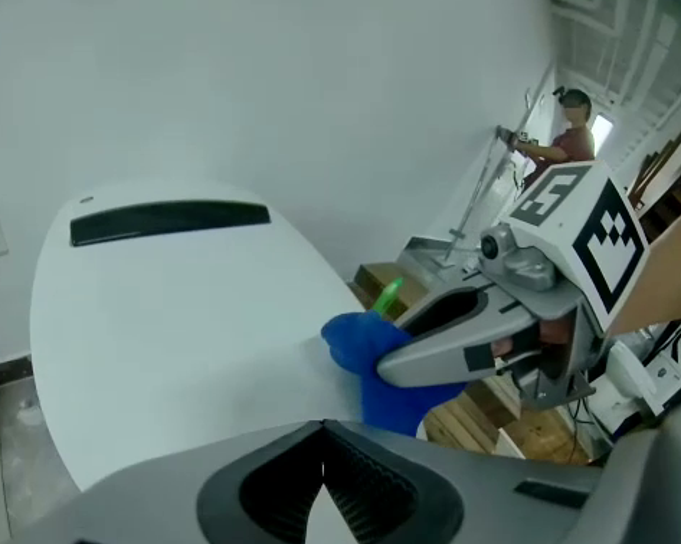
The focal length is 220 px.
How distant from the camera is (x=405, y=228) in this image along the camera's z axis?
47.72 inches

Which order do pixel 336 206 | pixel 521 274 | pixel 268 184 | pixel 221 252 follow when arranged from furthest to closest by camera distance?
pixel 336 206, pixel 268 184, pixel 221 252, pixel 521 274

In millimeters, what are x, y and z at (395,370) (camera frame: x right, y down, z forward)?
(36, 63, 129)

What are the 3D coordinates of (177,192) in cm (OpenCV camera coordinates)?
(-26.2, -14.2, 30.2)

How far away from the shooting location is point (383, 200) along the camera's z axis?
3.113 feet

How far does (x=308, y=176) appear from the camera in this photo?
640 millimetres

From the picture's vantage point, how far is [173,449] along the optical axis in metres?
0.096

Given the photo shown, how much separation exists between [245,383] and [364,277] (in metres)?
1.027

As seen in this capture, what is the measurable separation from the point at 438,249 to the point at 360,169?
4.073ft

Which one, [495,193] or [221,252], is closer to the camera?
[221,252]

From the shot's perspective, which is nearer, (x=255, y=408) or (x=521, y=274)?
(x=521, y=274)

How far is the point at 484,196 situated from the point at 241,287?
2.122 meters

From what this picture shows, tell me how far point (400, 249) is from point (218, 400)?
1318mm

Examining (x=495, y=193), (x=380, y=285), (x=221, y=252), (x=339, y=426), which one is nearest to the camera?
(x=339, y=426)

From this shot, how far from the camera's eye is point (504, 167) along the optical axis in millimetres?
1669

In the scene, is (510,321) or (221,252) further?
(221,252)

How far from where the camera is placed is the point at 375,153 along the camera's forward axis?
75.2 cm

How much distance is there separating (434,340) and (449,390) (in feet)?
0.152

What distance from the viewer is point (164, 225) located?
24.1cm

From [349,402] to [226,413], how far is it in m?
0.122

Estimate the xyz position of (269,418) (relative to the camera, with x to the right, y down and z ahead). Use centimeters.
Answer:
(-5.9, 12.3, 15.2)

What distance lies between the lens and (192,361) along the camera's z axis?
0.152m

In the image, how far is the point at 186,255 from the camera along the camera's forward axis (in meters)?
0.234
